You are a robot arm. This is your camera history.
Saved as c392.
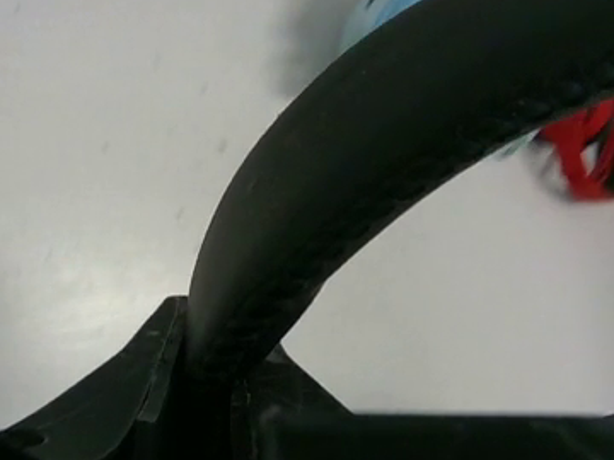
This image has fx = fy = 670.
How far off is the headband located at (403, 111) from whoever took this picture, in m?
0.086
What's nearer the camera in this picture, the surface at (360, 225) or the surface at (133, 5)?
surface at (360, 225)
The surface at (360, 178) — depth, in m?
0.086
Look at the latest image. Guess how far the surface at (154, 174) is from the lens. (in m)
0.487
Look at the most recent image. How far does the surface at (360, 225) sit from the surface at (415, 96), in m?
0.018
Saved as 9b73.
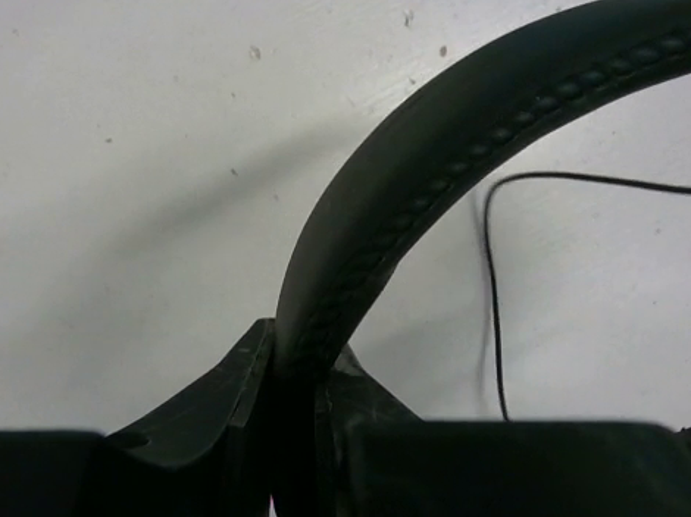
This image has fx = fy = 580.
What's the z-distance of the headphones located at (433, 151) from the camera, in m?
0.094
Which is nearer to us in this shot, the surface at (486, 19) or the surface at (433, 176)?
surface at (433, 176)
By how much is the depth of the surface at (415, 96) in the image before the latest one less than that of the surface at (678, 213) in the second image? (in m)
0.280
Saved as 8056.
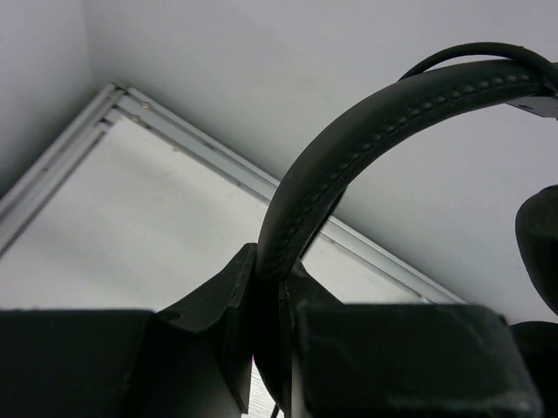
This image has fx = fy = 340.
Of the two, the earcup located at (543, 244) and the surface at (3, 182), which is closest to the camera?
earcup located at (543, 244)
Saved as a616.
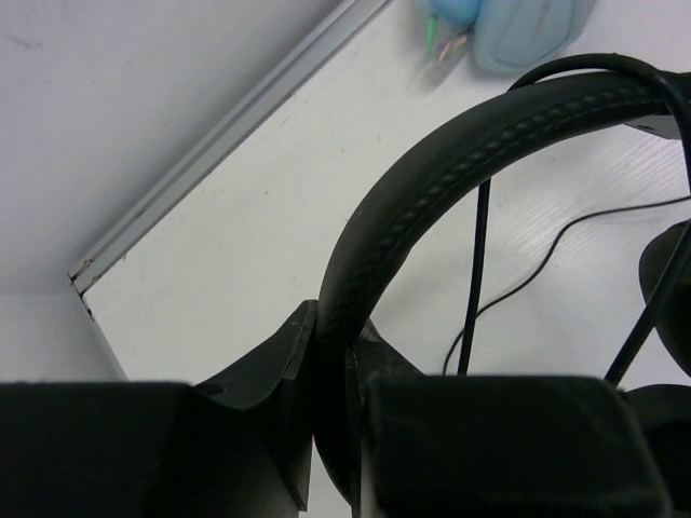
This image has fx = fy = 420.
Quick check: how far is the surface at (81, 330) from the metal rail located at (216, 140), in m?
0.394
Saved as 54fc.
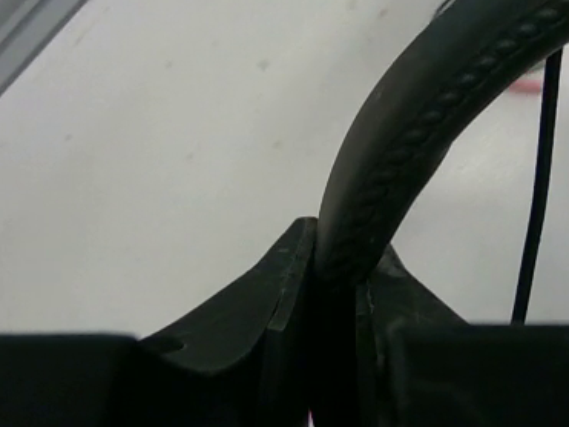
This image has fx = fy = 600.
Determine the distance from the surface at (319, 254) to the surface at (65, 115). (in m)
0.480
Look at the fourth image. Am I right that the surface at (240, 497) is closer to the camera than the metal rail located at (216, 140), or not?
Yes.
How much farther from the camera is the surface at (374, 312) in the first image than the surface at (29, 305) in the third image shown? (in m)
0.209
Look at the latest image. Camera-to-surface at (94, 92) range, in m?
0.534
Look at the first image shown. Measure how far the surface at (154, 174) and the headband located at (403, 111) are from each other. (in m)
0.421
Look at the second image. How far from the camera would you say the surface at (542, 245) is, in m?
0.361
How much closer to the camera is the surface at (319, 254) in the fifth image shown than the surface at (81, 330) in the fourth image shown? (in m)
0.569
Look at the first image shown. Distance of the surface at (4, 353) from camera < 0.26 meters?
No.
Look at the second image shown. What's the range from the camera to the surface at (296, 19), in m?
0.327
